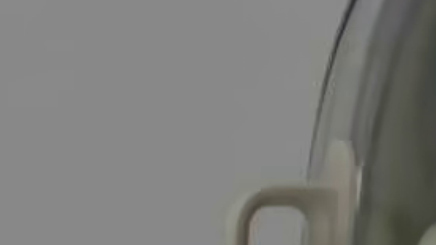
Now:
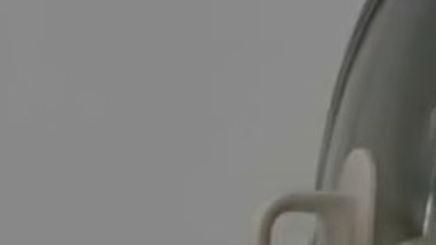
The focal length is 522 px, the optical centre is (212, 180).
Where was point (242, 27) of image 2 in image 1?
[253, 15]
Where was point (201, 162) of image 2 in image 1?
[216, 154]
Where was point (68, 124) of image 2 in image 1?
[80, 120]
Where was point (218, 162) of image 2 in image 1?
[234, 153]
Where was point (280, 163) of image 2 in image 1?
[297, 152]
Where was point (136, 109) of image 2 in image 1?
[149, 103]
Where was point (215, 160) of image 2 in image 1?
[231, 151]
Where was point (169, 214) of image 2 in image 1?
[186, 208]
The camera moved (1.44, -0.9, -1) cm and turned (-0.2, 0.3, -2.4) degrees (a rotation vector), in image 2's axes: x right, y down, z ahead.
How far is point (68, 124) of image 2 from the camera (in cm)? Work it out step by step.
In image 1: (80, 120)
Lens distortion: small
With the camera's turn undone = (80, 120) rotated by (0.2, -0.3, 2.4) degrees = (80, 113)
Parallax in x = 80 - 68 = 12 px
Pixels from centre = 80 - 212 = -132 px
Depth = (focal length * move right - pixels from centre * move ahead) / parallax = (522 * 1.44 - (-132) * (-1)) / 12 = (751.68 - 132) / 12 = 619.68 / 12 = 51.6 cm
